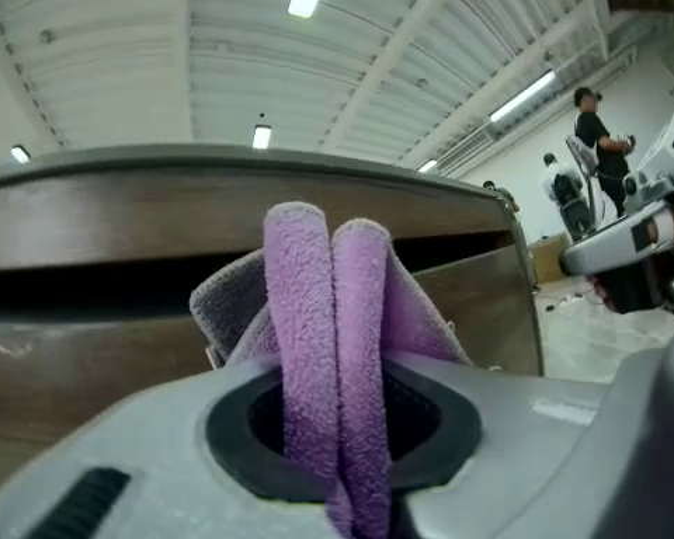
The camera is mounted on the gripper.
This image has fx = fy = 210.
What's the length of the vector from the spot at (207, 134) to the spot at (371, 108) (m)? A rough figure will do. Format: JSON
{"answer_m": 2.2}
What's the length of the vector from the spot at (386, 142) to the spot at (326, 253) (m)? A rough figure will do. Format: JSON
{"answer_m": 3.9}
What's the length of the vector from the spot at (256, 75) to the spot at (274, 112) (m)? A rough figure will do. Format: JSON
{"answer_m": 0.6}
